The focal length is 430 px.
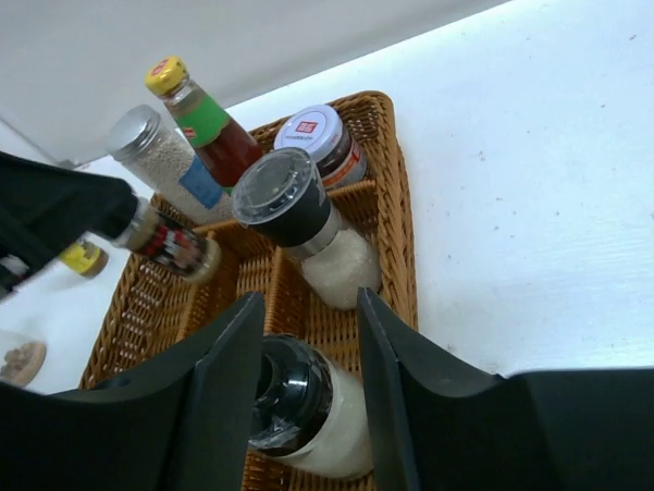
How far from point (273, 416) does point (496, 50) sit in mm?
449

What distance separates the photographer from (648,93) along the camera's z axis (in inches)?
13.89

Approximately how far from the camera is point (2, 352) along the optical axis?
487 mm

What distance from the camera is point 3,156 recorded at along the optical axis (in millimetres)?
214

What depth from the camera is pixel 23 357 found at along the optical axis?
0.506 metres

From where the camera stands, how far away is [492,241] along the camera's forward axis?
0.341m

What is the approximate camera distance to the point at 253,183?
0.282m

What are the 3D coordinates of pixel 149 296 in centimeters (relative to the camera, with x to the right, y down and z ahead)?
(-18.5, 5.3, 44.5)

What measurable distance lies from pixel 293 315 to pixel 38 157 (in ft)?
2.602

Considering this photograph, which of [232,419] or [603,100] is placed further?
[603,100]

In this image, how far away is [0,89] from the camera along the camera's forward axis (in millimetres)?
731

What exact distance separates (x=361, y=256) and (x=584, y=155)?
20.2 centimetres

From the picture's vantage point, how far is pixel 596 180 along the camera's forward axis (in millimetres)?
330

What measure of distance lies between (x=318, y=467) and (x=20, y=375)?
1.485ft

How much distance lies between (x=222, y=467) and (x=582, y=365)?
0.832ft

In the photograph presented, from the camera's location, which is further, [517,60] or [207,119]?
[517,60]

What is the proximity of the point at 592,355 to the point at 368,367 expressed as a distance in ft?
0.721

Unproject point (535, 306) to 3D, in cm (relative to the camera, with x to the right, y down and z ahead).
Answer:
(14.5, 4.2, 29.8)

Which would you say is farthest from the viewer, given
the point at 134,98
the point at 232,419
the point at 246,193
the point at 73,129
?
the point at 73,129

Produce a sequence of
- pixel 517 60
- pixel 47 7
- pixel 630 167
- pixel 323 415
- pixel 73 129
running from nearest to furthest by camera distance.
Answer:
pixel 323 415 → pixel 630 167 → pixel 517 60 → pixel 47 7 → pixel 73 129

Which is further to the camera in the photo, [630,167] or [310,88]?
[310,88]

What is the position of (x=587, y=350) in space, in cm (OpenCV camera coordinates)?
(16.4, 6.6, 26.9)

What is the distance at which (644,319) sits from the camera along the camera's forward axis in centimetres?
26.4
